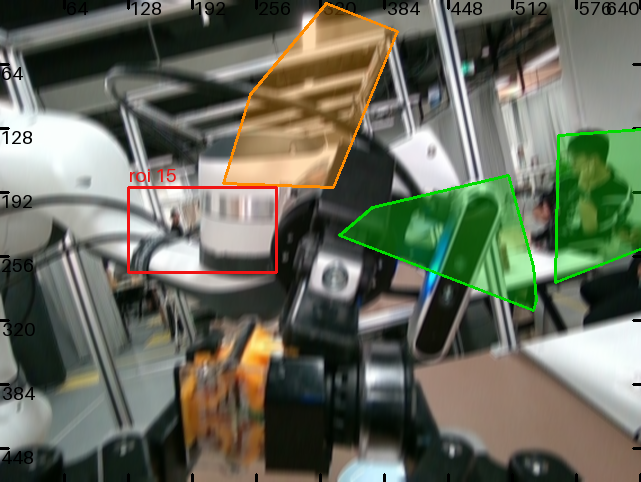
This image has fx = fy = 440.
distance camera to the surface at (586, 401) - 95.0 cm.
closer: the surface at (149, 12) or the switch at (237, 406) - The switch at (237, 406).
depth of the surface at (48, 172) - 39.7 cm.
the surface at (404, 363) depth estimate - 12.9 cm.
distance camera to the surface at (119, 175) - 43.8 cm.
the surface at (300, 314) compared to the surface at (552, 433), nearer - The surface at (300, 314).
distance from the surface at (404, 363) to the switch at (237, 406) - 4.9 cm.
